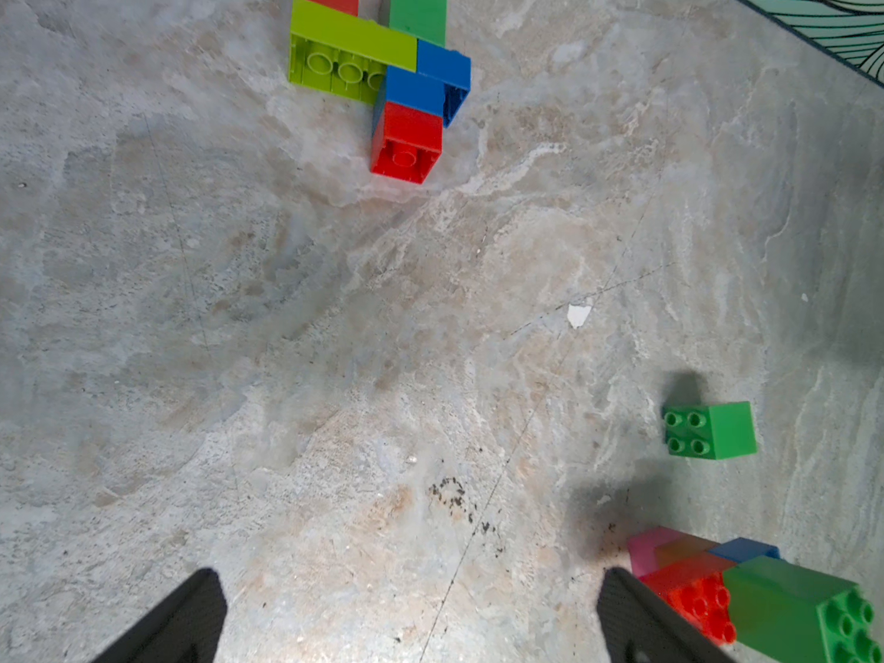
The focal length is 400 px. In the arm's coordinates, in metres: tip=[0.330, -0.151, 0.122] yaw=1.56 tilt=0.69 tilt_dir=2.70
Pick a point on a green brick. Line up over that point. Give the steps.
Green brick: at (801, 613)
Spot straight below the gripper: (337, 493)
Gap right in the picture ≈ 0.189 m
Gap up in the picture ≈ -0.044 m
Picture right, in the arm's axes = (cos(yaw), sin(yaw)) = (cos(1.56), sin(1.56)) = (0.011, 1.000)
Picture up, in the arm's axes = (-sin(yaw), cos(yaw)) = (-1.000, 0.011)
Move = gap right * picture right + gap up * picture up = 0.189 * (0.011, 1.000) + (-0.044) * (-1.000, 0.011) = (0.046, 0.189) m
Goal = tip + move = (0.330, -0.151) + (0.046, 0.189) = (0.376, 0.038) m
Length of the move = sqrt(0.046^2 + 0.189^2) = 0.195 m
Lined up before moving (within 0.02 m)? 0.195 >= 0.02, so no
